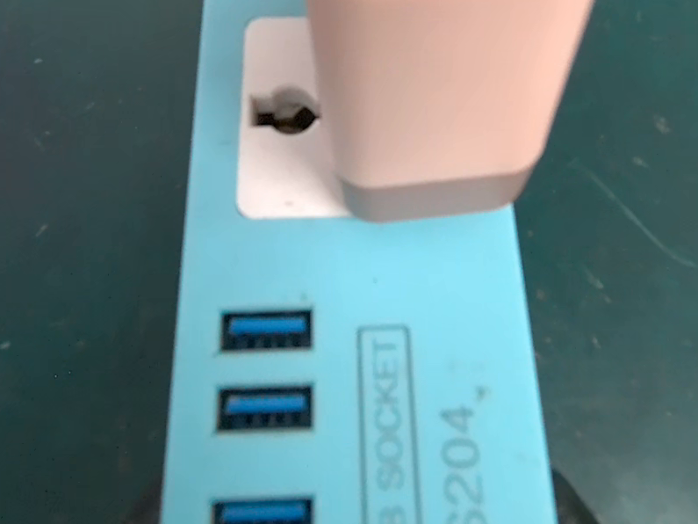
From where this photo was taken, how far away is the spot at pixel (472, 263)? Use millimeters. Close to 79 millimeters.
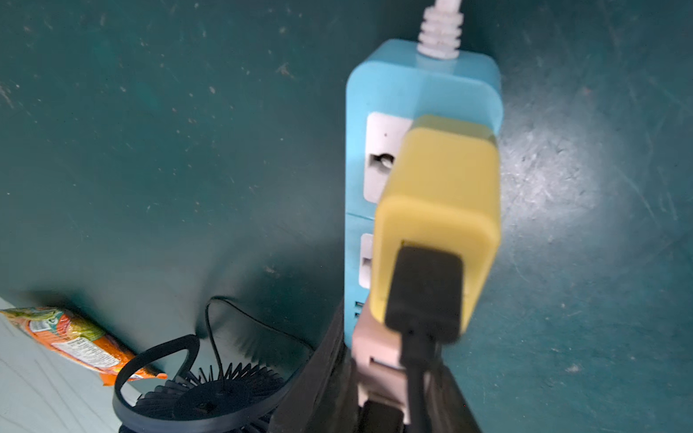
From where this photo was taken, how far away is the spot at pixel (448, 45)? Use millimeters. Close to 88 millimeters.
